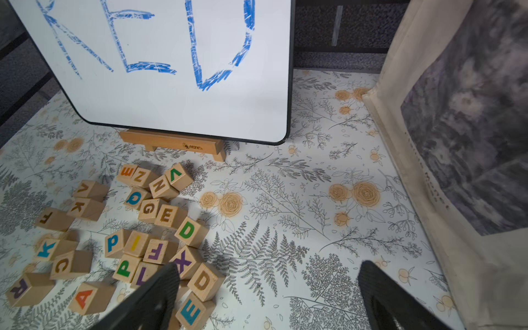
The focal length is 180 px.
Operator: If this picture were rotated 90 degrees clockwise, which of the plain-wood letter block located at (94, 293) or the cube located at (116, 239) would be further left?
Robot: The plain-wood letter block.
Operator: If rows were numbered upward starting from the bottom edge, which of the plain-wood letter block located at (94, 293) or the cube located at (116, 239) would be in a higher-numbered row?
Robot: The cube.
